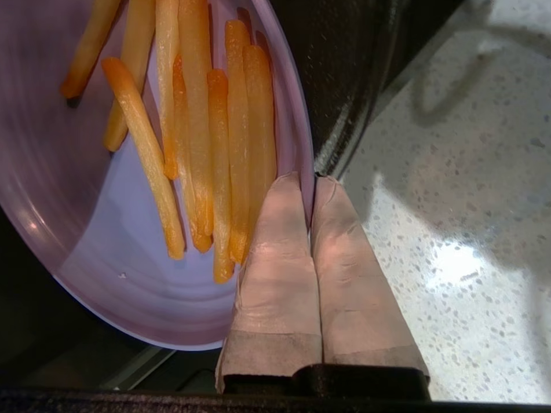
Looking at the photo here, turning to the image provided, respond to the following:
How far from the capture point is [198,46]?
0.138 metres

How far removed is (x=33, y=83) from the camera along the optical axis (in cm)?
17.9

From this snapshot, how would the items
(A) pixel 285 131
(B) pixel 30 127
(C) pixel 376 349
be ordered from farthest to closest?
(B) pixel 30 127, (A) pixel 285 131, (C) pixel 376 349

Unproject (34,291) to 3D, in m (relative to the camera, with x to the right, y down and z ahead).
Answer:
(-0.162, 0.057, 0.248)

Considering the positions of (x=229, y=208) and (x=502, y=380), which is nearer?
(x=229, y=208)

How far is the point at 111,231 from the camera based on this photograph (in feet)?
0.623

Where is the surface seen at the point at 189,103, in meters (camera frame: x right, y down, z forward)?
(-0.032, -0.039, 0.140)

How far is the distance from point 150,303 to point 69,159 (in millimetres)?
85

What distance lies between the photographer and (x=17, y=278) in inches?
9.69

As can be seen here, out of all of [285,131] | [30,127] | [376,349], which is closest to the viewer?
[376,349]

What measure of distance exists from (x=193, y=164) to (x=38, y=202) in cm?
10.5

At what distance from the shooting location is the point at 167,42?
14.1cm

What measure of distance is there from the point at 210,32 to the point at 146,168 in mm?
60

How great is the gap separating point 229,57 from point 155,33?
42 millimetres

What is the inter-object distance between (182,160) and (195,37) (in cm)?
4.6

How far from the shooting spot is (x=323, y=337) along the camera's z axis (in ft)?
0.261

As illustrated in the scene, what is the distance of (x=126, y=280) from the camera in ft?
0.603

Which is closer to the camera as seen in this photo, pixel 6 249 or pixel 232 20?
pixel 232 20

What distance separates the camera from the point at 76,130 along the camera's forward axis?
0.187 metres

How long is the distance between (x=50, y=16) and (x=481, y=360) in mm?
278

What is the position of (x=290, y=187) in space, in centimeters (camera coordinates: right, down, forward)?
(0.5, -0.6, 11.5)

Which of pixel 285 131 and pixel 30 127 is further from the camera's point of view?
pixel 30 127

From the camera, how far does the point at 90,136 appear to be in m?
0.187
